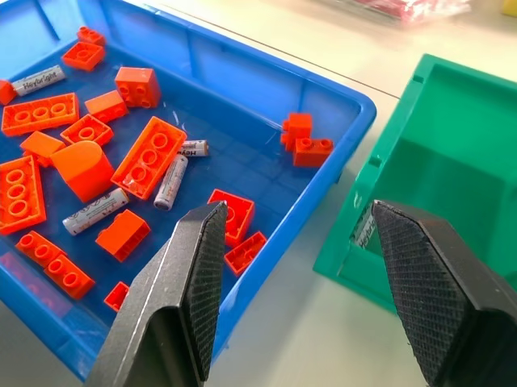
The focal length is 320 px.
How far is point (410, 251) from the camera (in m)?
0.077
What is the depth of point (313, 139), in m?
0.264
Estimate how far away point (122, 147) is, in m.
0.266
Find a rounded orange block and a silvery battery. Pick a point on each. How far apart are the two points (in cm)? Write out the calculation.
Rounded orange block: at (83, 165), depth ≈ 22.2 cm
Silvery battery: at (196, 148), depth ≈ 25.5 cm
Gap across the image ≈ 7.6 cm
Depth gap = 25.5 − 22.2 = 3.3 cm
Straight-line distance = √(gap across the image² + depth gap²) = √(7.6² + 3.3²) = 8.3 cm
